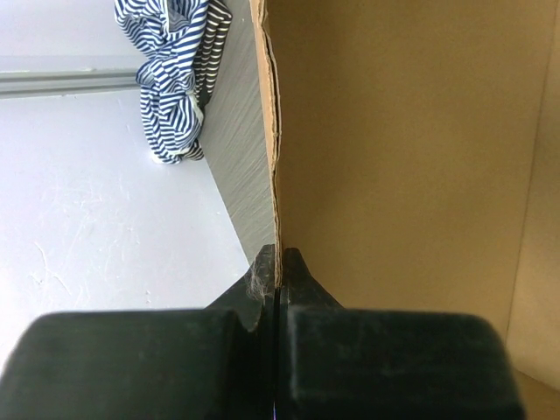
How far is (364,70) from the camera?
0.159 m

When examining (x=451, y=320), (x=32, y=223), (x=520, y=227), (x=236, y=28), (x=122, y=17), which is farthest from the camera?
(x=32, y=223)

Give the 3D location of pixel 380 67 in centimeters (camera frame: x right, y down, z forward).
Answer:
(4.7, -6.8, 16.2)

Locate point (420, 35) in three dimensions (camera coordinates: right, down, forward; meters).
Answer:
(0.068, -0.085, 0.164)

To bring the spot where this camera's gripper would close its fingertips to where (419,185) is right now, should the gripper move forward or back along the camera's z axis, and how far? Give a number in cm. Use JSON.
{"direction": "forward", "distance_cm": 3.3}

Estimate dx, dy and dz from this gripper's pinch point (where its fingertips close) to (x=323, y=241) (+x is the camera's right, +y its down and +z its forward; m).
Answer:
(0.023, -0.002, 0.019)

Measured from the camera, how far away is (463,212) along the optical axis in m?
0.197

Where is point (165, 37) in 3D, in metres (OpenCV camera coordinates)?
(-0.178, -0.270, 0.526)

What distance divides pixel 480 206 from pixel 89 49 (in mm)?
675

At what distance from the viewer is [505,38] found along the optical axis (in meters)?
0.179

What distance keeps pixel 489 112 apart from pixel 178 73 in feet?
1.409

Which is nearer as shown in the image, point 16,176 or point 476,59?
point 476,59

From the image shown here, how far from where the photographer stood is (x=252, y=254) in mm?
594

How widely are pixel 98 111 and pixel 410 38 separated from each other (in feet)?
2.151

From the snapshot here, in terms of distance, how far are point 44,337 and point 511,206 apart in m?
0.244

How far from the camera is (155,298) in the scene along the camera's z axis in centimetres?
58.8

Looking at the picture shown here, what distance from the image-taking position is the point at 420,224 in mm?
188

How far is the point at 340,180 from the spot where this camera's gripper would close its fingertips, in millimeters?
48

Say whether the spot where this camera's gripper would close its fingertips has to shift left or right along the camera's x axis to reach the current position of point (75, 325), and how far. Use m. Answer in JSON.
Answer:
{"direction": "left", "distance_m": 0.018}

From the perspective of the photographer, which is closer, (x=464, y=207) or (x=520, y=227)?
(x=464, y=207)

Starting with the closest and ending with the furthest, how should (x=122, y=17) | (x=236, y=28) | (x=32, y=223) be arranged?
(x=236, y=28) < (x=122, y=17) < (x=32, y=223)

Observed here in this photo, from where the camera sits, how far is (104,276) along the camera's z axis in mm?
567

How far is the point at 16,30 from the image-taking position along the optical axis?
52.3cm

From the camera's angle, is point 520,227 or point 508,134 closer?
point 508,134

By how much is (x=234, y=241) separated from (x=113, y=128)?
320mm

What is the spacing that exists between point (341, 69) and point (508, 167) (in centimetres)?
12.3

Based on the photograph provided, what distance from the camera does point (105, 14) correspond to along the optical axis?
1.815 feet
